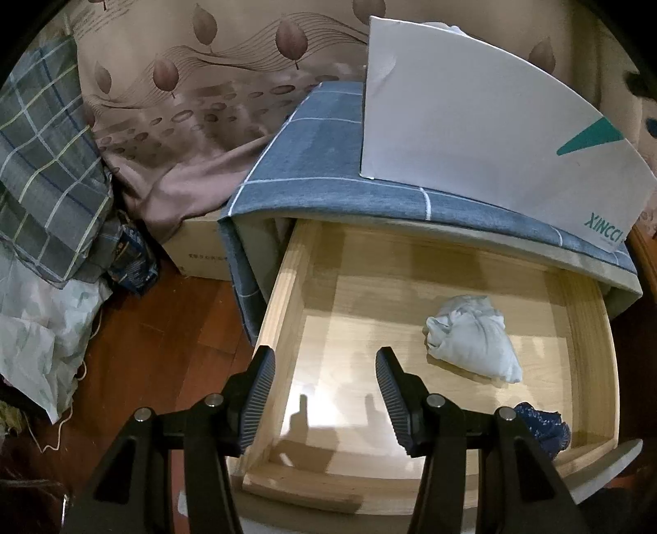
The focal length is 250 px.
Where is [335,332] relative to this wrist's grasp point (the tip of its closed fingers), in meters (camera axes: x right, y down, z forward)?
(0.011, 0.016, 0.121)

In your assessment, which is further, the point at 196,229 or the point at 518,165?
the point at 196,229

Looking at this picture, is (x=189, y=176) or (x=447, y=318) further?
(x=189, y=176)

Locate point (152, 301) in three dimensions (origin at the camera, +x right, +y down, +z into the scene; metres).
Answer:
(-0.516, 0.057, 0.629)

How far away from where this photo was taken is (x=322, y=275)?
11.27 inches

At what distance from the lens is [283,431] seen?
0.654 ft

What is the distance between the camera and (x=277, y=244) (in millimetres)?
217

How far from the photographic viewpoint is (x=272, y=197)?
0.152 m

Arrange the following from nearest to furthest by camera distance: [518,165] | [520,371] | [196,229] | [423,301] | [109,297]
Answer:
[518,165]
[520,371]
[423,301]
[196,229]
[109,297]

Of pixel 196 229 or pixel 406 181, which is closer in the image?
pixel 406 181

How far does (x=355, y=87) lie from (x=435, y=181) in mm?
300

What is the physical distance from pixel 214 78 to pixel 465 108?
464mm

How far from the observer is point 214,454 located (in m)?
0.052

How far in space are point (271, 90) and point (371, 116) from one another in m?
0.385

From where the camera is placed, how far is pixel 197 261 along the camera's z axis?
59.8cm

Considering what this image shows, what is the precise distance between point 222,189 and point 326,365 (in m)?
0.428

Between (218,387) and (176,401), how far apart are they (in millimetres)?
122

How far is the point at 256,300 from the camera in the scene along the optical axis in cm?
26.5

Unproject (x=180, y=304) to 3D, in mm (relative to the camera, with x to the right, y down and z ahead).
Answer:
(-406, 63, 624)

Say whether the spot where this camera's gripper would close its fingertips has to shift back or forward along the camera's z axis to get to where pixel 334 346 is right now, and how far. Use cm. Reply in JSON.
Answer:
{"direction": "forward", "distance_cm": 11.4}

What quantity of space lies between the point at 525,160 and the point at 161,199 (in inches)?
24.90

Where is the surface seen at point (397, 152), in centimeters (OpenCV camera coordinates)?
(4.7, -8.4, 14.4)

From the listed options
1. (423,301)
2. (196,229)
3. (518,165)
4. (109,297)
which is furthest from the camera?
(109,297)

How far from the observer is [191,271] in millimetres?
647

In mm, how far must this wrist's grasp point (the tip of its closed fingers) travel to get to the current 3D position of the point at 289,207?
84

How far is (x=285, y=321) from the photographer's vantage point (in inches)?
7.45

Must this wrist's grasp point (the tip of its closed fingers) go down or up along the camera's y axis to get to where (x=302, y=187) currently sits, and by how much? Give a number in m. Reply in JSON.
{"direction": "up", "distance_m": 0.096}
